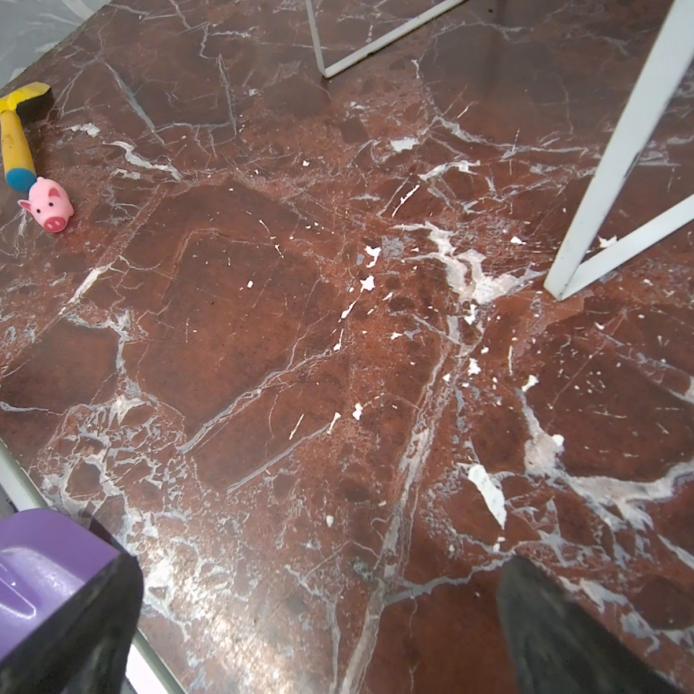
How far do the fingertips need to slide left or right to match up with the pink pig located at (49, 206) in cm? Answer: Left: 22.4 centimetres.
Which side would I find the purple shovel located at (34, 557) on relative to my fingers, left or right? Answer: Left.
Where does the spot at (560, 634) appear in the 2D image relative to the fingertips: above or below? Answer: Below.
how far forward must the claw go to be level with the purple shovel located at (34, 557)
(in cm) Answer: 7.3 centimetres.
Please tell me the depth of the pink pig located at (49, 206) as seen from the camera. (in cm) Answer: 33.6 centimetres.
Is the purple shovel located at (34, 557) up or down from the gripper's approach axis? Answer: Down.
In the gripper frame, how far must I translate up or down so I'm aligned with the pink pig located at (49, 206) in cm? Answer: Up: 3.9 centimetres.
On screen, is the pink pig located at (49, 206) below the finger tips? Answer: No.
